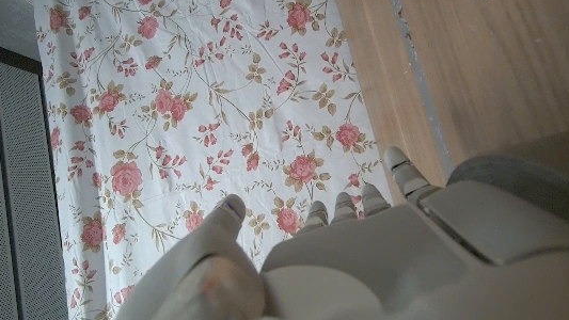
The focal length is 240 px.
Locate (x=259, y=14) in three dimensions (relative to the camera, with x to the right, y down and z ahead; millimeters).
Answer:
(-61, -332, 587)

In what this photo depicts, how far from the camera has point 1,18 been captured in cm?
108.5

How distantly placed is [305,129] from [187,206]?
0.328m

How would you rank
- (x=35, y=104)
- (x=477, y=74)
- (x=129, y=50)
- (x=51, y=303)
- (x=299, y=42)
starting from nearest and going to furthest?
(x=477, y=74) < (x=299, y=42) < (x=129, y=50) < (x=51, y=303) < (x=35, y=104)

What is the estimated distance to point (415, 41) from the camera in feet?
0.763

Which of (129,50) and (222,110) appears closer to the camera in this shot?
(222,110)

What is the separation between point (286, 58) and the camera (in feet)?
1.844

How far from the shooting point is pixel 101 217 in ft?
2.015

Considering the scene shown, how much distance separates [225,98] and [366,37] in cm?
34.5

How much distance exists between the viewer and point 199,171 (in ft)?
1.885

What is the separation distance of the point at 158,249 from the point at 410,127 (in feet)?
1.906

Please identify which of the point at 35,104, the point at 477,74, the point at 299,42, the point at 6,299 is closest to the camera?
the point at 477,74

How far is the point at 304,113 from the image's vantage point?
1.773ft

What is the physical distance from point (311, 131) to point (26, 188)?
1.474 metres

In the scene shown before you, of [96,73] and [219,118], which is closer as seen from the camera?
[219,118]

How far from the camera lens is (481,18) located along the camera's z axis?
146 mm

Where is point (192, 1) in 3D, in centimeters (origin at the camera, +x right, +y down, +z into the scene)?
(-24.5, -38.9, 63.3)

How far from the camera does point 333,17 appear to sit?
546mm

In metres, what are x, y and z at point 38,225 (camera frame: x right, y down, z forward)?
(-1.192, 0.293, 1.149)

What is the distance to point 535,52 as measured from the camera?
0.392ft

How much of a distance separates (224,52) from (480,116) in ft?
1.844

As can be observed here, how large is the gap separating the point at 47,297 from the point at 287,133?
1363mm
